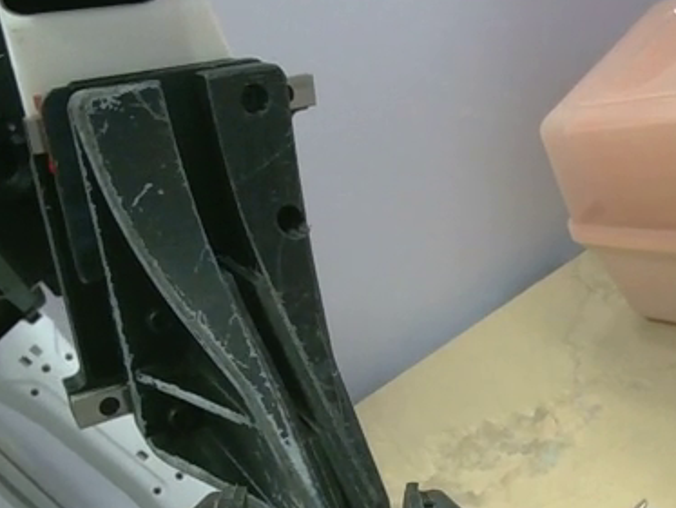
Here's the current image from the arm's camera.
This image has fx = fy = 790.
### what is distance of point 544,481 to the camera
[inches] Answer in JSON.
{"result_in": 24.1}

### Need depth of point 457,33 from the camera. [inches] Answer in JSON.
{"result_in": 30.6}

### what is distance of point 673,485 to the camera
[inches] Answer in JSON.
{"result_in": 21.4}

